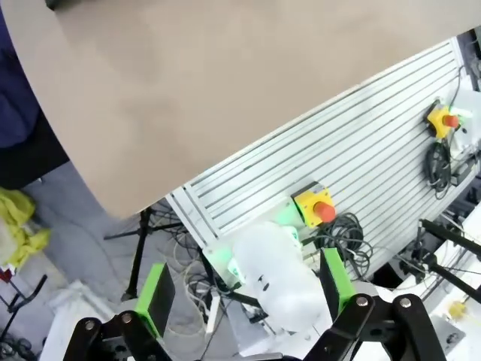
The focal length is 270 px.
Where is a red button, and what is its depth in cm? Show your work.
Pixel: (325, 210)
Edges: (316, 203), (333, 219)
Span in the image = √((333 − 316)² + (219 − 203)²) = 23 px
True span ≈ 5.1 cm
Depth = focal length × true span / span in the image = 270 × 5.1 / 23 = 59.9 cm
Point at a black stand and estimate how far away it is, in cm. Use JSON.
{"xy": [144, 229], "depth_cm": 96.7}
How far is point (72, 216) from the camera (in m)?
1.253
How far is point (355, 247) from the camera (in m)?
0.711
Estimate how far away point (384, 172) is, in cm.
70.1
